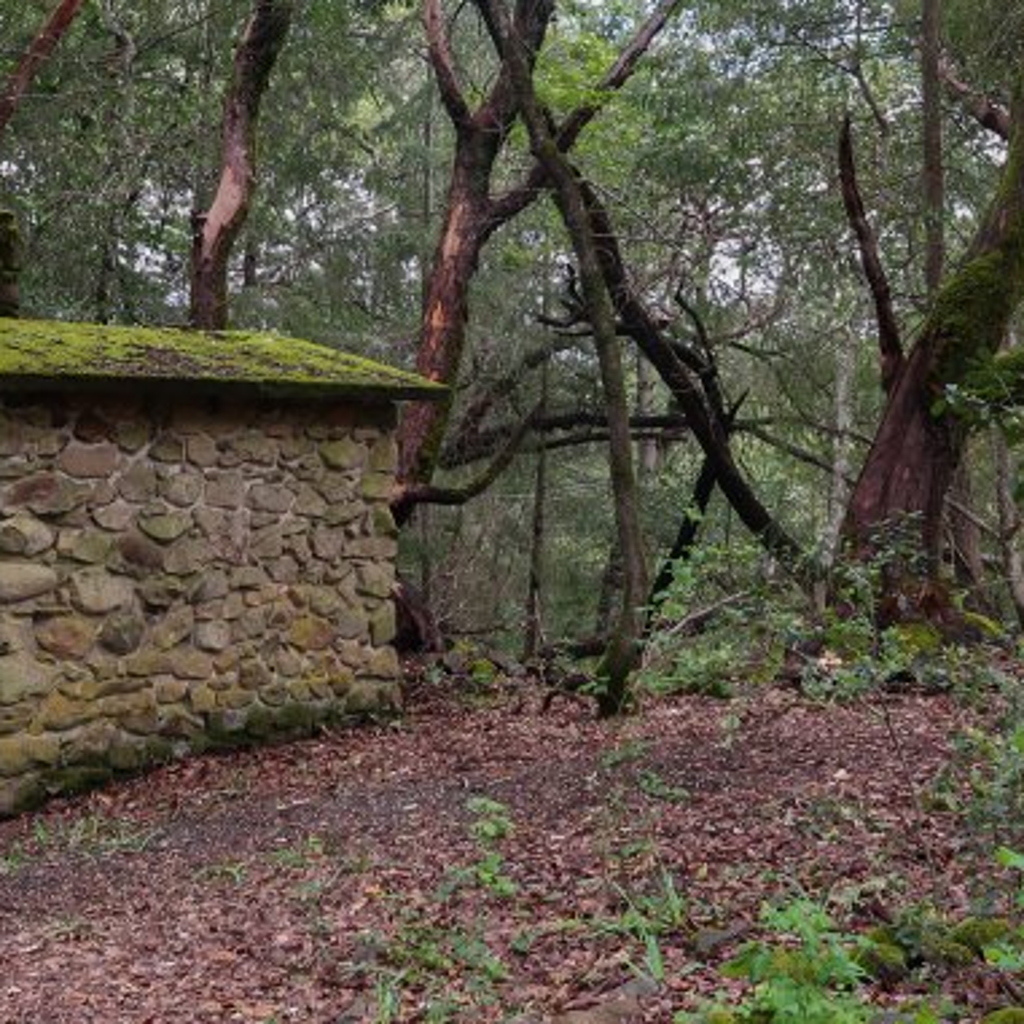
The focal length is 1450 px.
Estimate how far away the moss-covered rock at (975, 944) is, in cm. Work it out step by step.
Endpoints: (931, 950), (1009, 931)
Actual span: about 19.4 cm
Apparent span = sqrt((1009 - 931)^2 + (950 - 931)^2) = 80 px
Distance from the camera = focal length * actual span / apparent span = 1450 * 19.4 / 80 = 351.6 cm
